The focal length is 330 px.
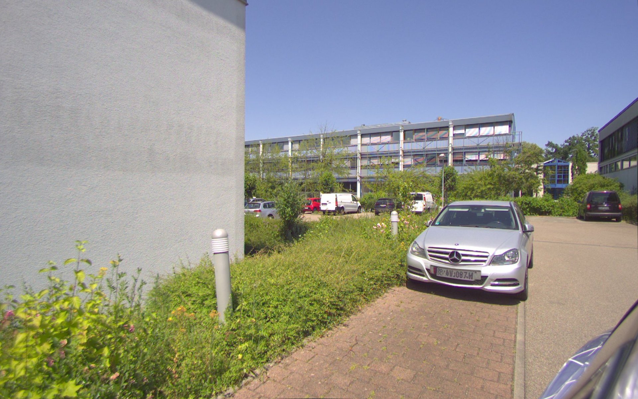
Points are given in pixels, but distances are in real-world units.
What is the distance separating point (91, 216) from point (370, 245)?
5.22 m

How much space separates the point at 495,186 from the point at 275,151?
2885cm

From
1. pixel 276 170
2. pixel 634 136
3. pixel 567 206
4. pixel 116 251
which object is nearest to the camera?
pixel 116 251

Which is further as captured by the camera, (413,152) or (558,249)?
(413,152)

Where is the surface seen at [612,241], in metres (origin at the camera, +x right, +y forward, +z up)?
(10.03, 11.12, -1.49)

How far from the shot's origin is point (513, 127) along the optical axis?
1448 inches

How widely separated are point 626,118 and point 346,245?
131 feet

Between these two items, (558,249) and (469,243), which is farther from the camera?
(558,249)

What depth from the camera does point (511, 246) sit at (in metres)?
4.70

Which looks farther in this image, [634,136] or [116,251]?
[634,136]

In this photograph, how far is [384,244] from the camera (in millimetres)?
6908

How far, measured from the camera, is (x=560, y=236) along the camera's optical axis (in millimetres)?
12709

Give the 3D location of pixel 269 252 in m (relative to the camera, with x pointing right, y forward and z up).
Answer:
(-1.96, 14.34, -2.36)

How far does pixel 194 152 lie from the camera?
24.6 feet

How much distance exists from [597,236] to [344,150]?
29239 millimetres

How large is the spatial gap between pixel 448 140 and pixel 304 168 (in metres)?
17.7

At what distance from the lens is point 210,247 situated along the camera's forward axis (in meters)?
7.88

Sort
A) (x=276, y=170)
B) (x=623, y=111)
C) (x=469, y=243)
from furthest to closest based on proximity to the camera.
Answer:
(x=276, y=170) > (x=623, y=111) > (x=469, y=243)

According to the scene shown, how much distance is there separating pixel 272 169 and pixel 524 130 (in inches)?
1318

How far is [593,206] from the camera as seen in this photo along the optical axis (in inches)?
782

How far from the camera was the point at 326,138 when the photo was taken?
132ft

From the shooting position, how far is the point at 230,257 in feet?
52.5

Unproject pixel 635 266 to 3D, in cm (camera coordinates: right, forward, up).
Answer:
(704, 723, -149)
